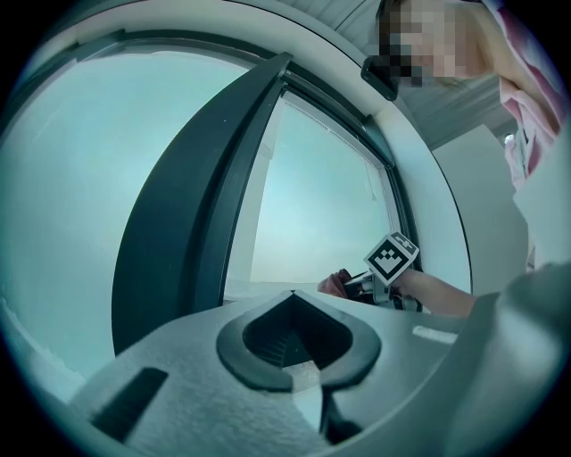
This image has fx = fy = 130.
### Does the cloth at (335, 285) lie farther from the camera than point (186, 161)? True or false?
True.

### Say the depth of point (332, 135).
23.5 inches.

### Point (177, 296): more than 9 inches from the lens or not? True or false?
False.

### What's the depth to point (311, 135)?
20.8 inches.

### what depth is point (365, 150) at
25.5 inches.

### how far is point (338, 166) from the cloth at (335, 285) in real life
19.5 inches.

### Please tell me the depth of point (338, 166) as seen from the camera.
21.5 inches.

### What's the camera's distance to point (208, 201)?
6.5 inches.

